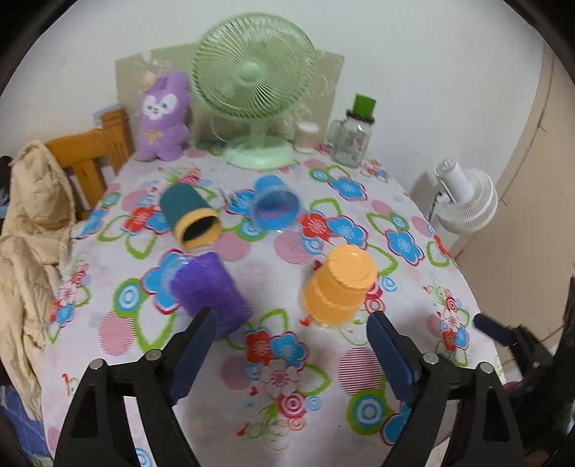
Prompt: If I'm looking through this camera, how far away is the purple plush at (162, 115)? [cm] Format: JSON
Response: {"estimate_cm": 36.1}

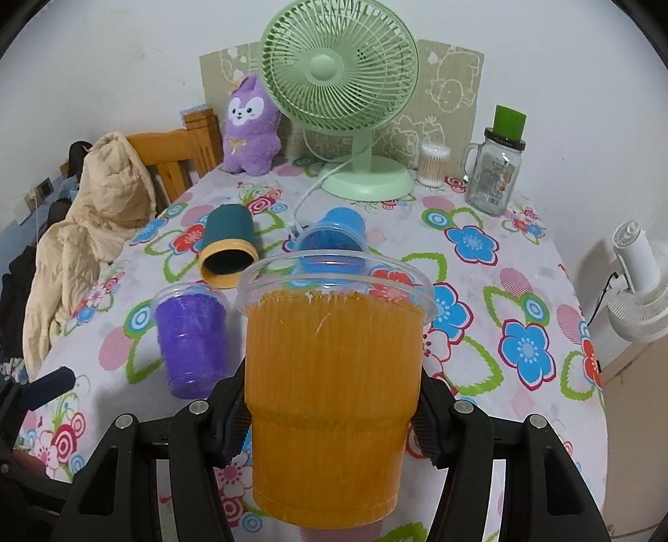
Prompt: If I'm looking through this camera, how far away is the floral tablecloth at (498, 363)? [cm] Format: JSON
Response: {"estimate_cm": 21.1}

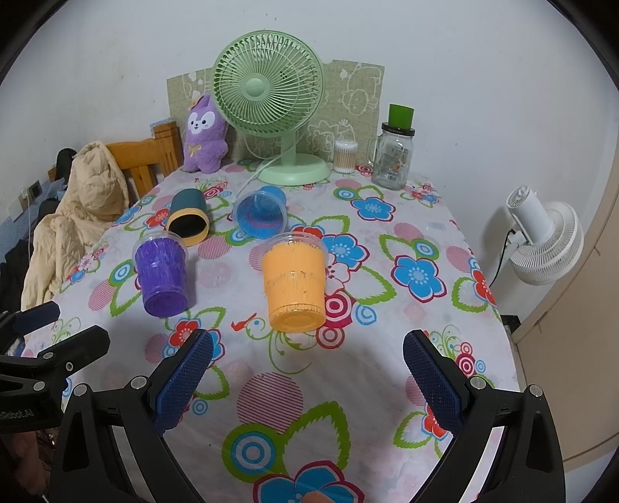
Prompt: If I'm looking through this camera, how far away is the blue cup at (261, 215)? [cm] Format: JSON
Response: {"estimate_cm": 37.7}

